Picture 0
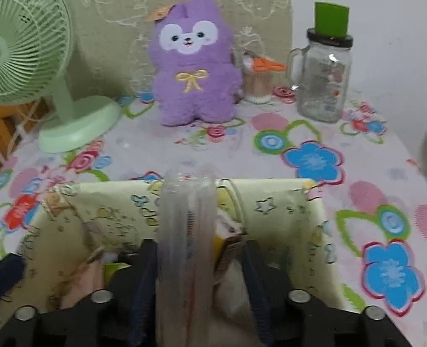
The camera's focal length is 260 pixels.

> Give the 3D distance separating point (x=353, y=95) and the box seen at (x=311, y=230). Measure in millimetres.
I'd say 430 mm.
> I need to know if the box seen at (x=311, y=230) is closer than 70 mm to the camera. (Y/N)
N.
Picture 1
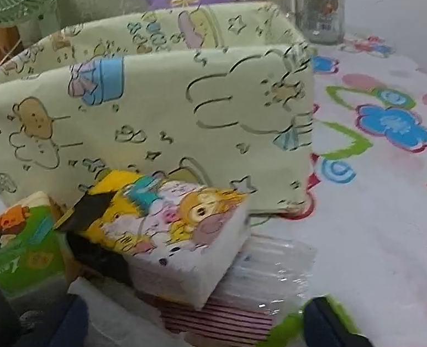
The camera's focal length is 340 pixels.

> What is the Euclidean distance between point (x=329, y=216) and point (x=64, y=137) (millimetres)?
Roughly 153 mm.
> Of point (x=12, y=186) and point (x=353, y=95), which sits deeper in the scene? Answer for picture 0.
Point (x=353, y=95) is more distant.
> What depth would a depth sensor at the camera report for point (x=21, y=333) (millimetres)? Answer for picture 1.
The camera is 98 mm from point (x=21, y=333).
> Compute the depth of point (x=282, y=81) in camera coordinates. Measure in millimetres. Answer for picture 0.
Maybe 457 mm.
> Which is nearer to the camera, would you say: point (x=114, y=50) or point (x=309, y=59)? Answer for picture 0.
Looks like point (x=309, y=59).
